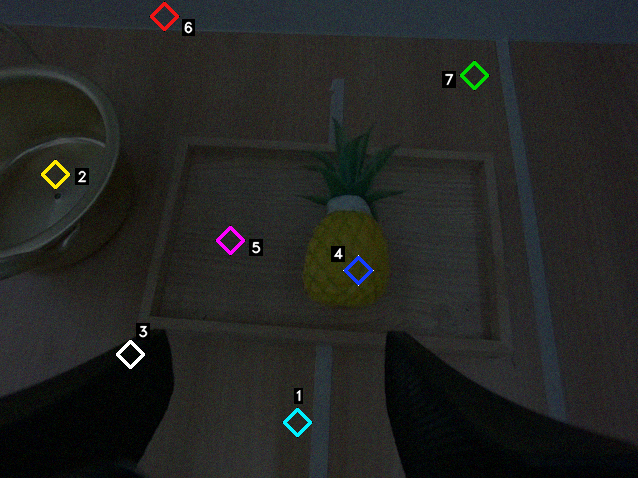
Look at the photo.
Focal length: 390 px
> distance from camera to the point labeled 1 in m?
Around 0.267 meters
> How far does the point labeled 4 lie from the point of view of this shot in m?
Around 0.238 meters
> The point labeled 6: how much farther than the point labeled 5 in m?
Around 0.080 meters
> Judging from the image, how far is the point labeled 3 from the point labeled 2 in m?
Around 0.314 meters
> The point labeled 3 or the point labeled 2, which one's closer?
The point labeled 3
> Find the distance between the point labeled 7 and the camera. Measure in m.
Around 0.372 meters
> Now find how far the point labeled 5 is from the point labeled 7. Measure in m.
Around 0.280 meters
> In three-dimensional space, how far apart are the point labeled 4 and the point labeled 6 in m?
Around 0.340 meters
